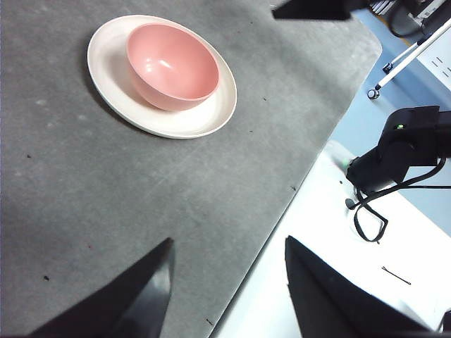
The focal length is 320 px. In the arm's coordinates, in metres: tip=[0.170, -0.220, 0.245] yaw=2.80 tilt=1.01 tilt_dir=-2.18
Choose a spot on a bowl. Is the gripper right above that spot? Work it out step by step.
Bowl: pixel (173, 67)
Spot straight below the gripper: (136, 330)
Gap right in the picture ≈ -0.008 m (measured parallel to the ground, though from here the point appears right of the landing spot)
Gap up in the picture ≈ 0.331 m
Picture right, in the arm's axes = (cos(yaw), sin(yaw)) = (cos(2.80), sin(2.80)) = (-0.942, 0.335)
Picture up, in the arm's axes = (-sin(yaw), cos(yaw)) = (-0.335, -0.942)
Move = gap right × picture right + gap up × picture up = -0.008 × (-0.942, 0.335) + 0.331 × (-0.335, -0.942) = (-0.103, -0.314) m
Goal = tip + move = (0.170, -0.220) + (-0.103, -0.314) = (0.067, -0.534) m
Length of the move = √((-0.103)² + (-0.314)²) = 0.330 m
Lined up (within 0.02 m)? 0.330 ≥ 0.02, so no
